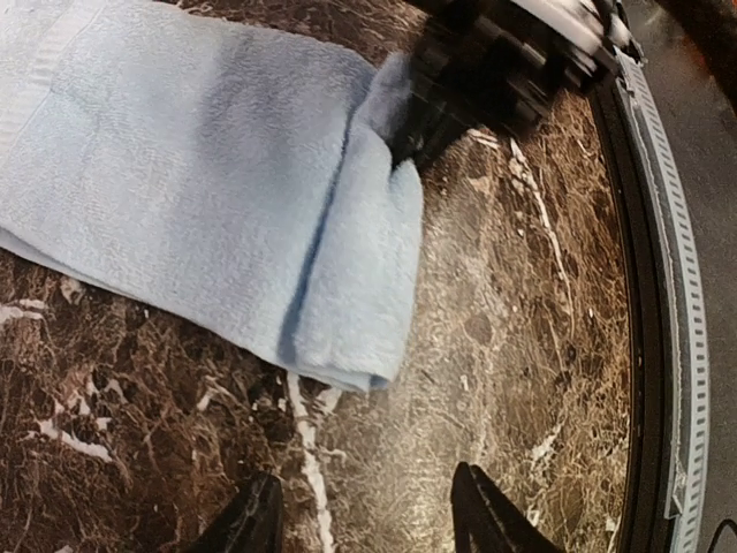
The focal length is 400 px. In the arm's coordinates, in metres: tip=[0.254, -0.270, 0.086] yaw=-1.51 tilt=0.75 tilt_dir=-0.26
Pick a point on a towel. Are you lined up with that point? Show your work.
Towel: pixel (196, 164)
Where the gripper would land if it went straight down: (321, 448)
Error right in the image ≈ -0.061 m
Error up in the image ≈ 0.122 m
Image right, in the arm's axes = (cos(yaw), sin(yaw)) = (cos(-1.51), sin(-1.51)) = (0.061, -0.998)
Image up, in the arm's axes = (-sin(yaw), cos(yaw)) = (0.998, 0.061)
Move = error right × image right + error up × image up = -0.061 × (0.061, -0.998) + 0.122 × (0.998, 0.061) = (0.118, 0.068) m
Goal = tip + move = (0.254, -0.270) + (0.118, 0.068) = (0.372, -0.202) m
Distance to move = √(0.118² + 0.068²) = 0.136 m
Lined up (within 0.02 m)? 0.136 ≥ 0.02, so no
